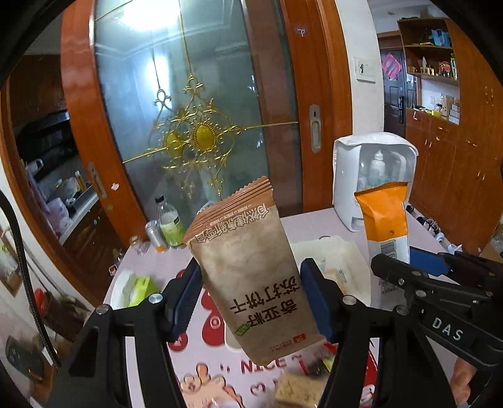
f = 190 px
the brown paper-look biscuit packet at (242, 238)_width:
2.2 in.
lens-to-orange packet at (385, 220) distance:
5.0 in.
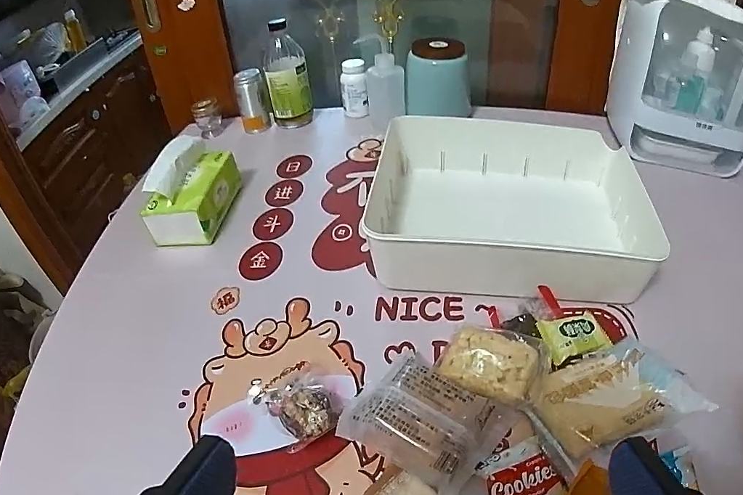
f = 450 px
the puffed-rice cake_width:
3.5 in.
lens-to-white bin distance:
17.4 in.
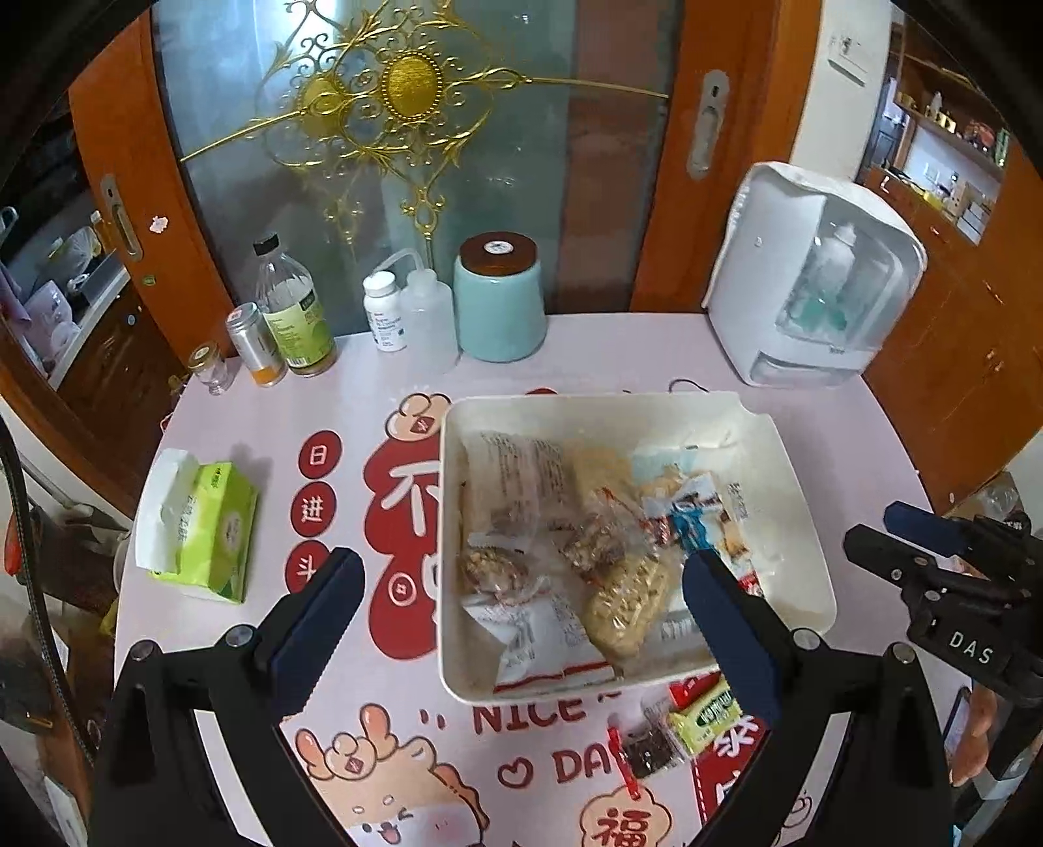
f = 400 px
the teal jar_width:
3.9 in.
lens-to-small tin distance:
16.2 in.
